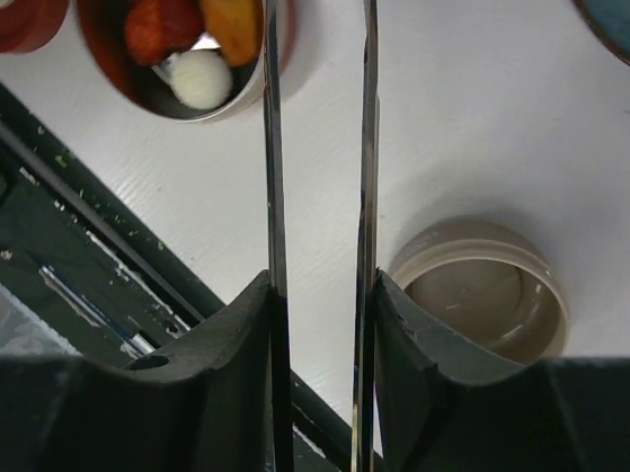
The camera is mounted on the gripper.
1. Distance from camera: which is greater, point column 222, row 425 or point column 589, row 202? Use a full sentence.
From the camera's viewpoint, the farther of point column 222, row 425 and point column 589, row 202 is point column 589, row 202.
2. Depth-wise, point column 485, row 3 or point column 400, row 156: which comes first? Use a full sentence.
Between point column 485, row 3 and point column 400, row 156, the lens is nearest to point column 485, row 3.
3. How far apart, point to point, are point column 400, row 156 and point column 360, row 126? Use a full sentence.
The distance separating point column 400, row 156 and point column 360, row 126 is roughly 32 mm.
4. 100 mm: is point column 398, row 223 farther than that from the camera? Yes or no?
Yes.
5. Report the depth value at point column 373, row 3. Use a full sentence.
Point column 373, row 3 sits 244 mm from the camera.
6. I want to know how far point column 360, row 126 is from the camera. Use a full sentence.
The photo places point column 360, row 126 at a depth of 280 mm.
